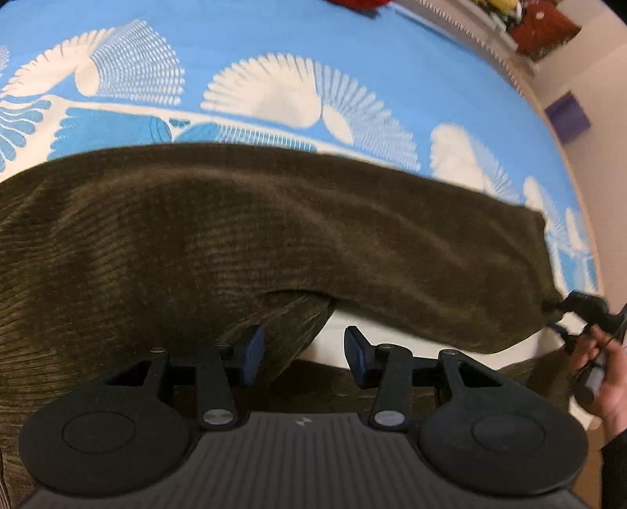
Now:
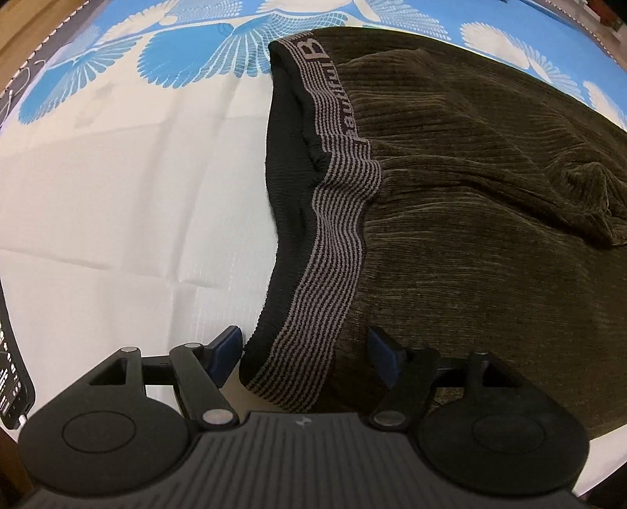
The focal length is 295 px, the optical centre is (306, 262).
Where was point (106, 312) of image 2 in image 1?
out of view
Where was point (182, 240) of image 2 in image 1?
out of view
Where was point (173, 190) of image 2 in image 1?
out of view
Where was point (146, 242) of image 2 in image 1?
out of view
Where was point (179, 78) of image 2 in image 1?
out of view
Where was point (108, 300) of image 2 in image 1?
out of view
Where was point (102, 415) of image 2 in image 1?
on the gripper
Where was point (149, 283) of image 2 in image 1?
out of view
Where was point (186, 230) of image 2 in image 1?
out of view
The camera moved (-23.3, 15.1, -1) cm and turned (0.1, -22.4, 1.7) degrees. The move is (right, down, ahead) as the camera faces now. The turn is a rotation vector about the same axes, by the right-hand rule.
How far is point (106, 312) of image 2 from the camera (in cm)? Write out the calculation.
Match in image 1: out of view, so can't triangulate
Estimated depth ≈ 17.2 cm
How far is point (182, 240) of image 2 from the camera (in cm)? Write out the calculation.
Match in image 1: out of view, so can't triangulate
Estimated depth ≈ 18.8 cm
